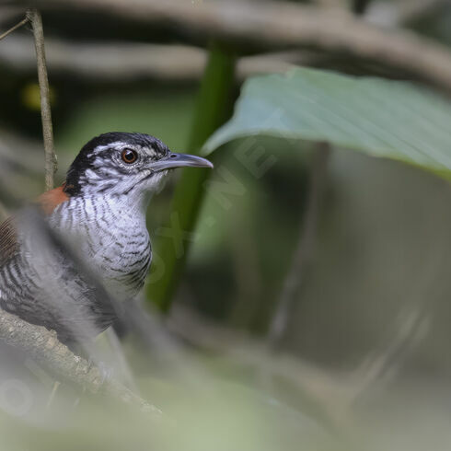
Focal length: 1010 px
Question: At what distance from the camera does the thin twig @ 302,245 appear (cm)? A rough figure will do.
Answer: ~47 cm

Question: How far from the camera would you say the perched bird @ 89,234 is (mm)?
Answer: ~343 mm

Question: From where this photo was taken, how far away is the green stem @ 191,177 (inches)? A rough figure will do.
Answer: ~14 in

